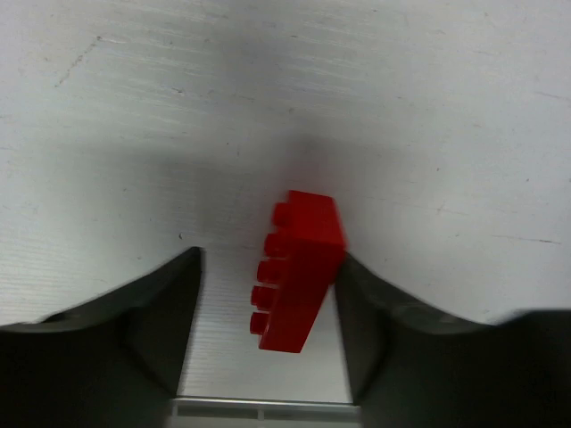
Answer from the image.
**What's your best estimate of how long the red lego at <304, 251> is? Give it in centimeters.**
6.9 centimetres

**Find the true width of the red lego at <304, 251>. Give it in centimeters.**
2.8 centimetres

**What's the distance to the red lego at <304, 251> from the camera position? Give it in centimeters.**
12.0 centimetres

